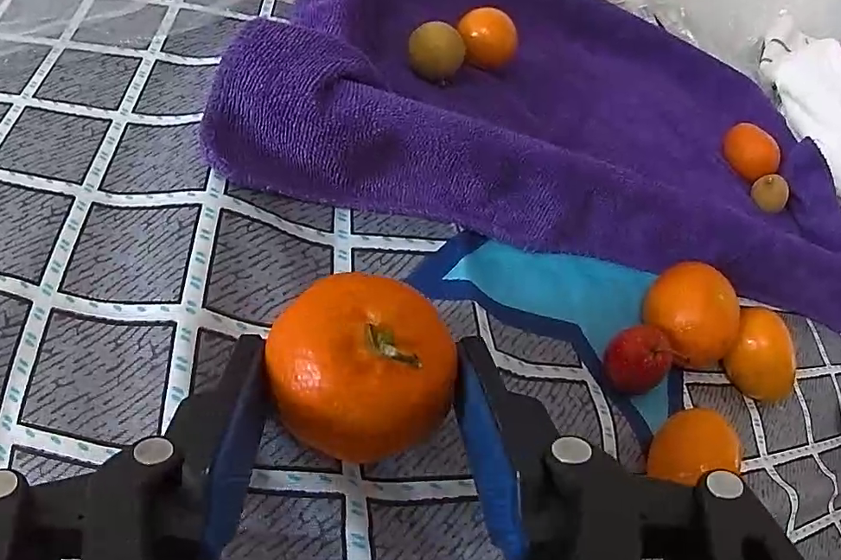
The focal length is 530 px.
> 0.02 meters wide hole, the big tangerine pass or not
no
